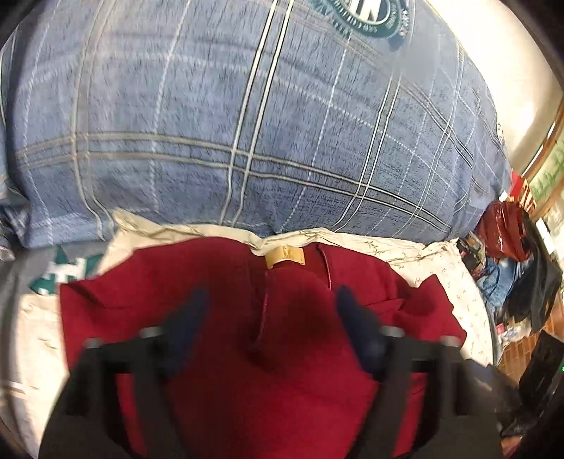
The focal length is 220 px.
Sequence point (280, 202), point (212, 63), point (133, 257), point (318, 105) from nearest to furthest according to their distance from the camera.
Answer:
point (212, 63)
point (133, 257)
point (318, 105)
point (280, 202)

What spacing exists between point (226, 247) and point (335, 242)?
0.139 m

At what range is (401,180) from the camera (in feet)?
0.839

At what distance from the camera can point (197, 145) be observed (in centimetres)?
15.3

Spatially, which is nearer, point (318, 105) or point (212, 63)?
point (212, 63)

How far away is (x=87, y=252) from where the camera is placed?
0.162 metres

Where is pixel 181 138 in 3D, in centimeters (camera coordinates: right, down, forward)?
(-7.0, -7.1, 14.6)

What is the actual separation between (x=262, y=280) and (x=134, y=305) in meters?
0.113

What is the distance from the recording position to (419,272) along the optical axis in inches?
12.30

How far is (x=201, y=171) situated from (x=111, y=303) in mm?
130

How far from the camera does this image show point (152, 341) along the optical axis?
65 mm

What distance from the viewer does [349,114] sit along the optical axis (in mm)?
185

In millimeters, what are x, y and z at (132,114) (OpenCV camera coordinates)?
(-105, -87, 119)

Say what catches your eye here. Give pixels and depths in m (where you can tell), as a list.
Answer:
- dark red garment (289, 317)
- cream leaf-print pillow (423, 257): 0.353 m
- big blue plaid pillow (246, 123): 0.157 m

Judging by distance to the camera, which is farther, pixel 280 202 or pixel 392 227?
pixel 392 227

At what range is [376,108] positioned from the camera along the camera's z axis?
0.623 feet

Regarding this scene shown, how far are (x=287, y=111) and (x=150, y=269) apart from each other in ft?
0.562

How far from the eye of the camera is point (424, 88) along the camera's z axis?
0.610ft
